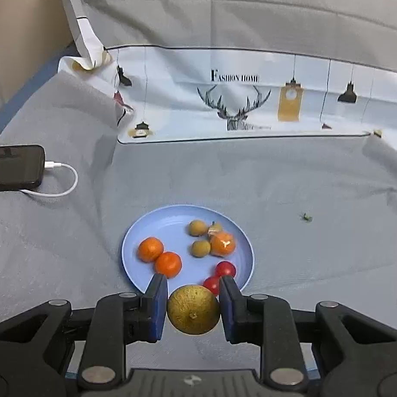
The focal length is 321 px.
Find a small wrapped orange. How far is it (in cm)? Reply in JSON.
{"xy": [223, 243], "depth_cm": 48.2}
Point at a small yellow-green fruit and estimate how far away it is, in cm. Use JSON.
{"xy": [194, 310], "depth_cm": 12.2}
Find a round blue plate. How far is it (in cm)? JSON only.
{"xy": [161, 225], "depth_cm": 52.2}
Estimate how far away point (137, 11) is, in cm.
64.4
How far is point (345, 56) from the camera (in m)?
0.705
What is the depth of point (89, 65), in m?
0.558
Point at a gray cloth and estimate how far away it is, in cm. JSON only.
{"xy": [333, 218], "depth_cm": 58.6}
